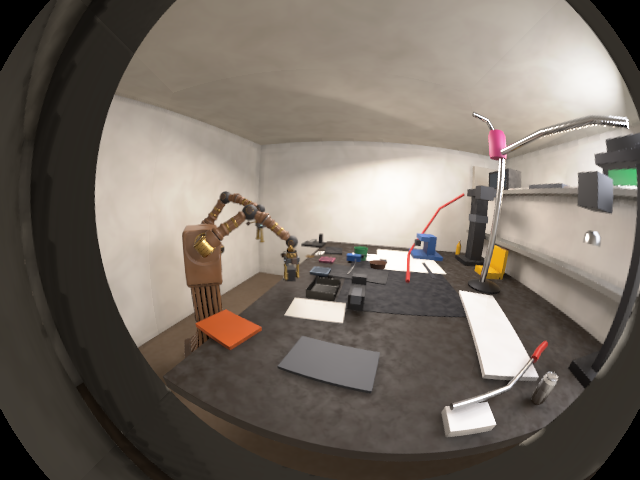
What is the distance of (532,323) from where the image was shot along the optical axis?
78.8 cm

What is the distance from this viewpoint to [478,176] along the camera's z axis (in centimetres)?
252.8

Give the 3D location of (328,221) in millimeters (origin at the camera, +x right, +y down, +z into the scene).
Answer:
(130, -283, 3317)

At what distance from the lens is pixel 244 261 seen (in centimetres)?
328.1

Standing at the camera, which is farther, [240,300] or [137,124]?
[240,300]

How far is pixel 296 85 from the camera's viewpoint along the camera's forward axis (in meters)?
1.390

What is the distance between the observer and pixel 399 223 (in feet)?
10.032

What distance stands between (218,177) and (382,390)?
273.8 cm

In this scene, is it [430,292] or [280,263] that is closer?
[430,292]

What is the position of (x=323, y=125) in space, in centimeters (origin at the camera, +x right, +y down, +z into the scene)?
(4.2, -137.7, 237.5)

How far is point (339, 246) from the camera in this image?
2773 millimetres

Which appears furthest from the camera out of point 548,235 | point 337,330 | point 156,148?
point 156,148

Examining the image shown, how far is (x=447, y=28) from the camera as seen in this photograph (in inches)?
21.66

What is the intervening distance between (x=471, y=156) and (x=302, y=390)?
139.90 inches

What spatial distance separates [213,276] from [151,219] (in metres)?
1.056

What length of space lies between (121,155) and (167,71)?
782mm

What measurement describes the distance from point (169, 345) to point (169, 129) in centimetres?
207.4

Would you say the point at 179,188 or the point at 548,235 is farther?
the point at 179,188

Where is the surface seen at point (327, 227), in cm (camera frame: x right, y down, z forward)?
(11.5, -19.2, 333.7)

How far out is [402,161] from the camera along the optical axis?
2.886m

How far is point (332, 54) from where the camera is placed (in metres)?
0.970

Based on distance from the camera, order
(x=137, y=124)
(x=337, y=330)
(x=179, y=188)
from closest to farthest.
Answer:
(x=337, y=330)
(x=137, y=124)
(x=179, y=188)

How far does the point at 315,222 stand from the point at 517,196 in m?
2.775
